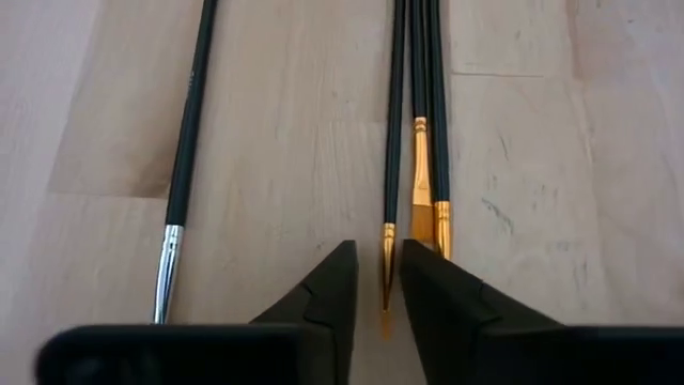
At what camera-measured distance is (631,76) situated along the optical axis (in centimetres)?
9.4

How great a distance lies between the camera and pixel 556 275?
8.4 centimetres

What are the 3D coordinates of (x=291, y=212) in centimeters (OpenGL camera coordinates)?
(-1.4, -0.4, -9.0)

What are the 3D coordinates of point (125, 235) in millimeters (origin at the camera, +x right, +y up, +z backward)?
(-56, -10, -88)

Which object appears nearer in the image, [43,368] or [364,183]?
[43,368]

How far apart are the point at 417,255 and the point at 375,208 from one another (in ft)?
0.051

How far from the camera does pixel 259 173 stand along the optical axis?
92 mm

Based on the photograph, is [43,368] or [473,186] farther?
[473,186]

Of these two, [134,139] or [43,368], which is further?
[134,139]

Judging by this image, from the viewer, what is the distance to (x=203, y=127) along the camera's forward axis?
3.71 inches

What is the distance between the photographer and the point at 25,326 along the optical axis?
8.5cm

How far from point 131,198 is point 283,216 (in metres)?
0.040

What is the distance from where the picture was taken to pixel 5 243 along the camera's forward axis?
8.8cm

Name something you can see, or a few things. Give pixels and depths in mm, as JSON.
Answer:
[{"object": "silver-ferruled brush", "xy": [184, 160], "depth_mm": 90}]

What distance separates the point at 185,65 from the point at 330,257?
68mm

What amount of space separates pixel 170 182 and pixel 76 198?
2.5 cm

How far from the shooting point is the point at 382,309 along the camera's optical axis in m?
0.084

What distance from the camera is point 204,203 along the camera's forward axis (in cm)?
9.0
